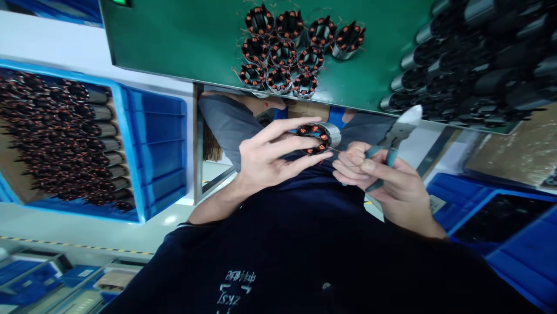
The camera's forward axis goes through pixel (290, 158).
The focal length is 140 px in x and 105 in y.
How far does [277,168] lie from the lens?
0.181m

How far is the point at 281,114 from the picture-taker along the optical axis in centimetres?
96.5

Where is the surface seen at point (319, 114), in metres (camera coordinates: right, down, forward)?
(0.211, -0.423, 0.993)

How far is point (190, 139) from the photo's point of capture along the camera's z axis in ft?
1.484

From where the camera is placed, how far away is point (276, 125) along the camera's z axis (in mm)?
159

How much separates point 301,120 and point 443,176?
62.3 centimetres

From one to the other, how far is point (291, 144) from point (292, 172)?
5.6 centimetres

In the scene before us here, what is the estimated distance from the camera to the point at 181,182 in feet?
1.696

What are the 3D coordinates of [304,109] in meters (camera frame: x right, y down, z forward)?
(0.107, -0.477, 0.997)

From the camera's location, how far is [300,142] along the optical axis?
15.2cm

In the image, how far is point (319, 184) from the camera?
339 millimetres

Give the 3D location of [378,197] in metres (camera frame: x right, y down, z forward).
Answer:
(0.142, 0.083, 0.218)

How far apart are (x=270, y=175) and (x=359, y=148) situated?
0.120 meters

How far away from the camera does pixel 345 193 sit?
32.3cm

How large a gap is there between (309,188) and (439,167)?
50.5 centimetres

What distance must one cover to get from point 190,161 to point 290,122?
0.496 m

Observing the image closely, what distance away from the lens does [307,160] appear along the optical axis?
17.9 centimetres
